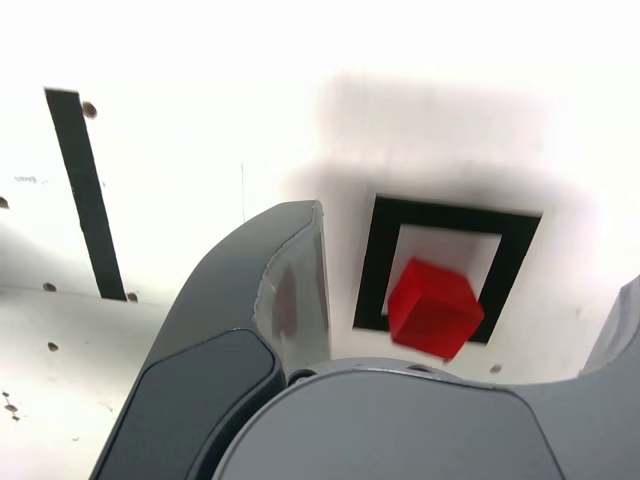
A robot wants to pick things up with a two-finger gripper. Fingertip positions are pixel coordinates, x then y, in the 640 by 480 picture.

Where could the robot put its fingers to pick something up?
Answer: [[376, 280], [489, 296]]

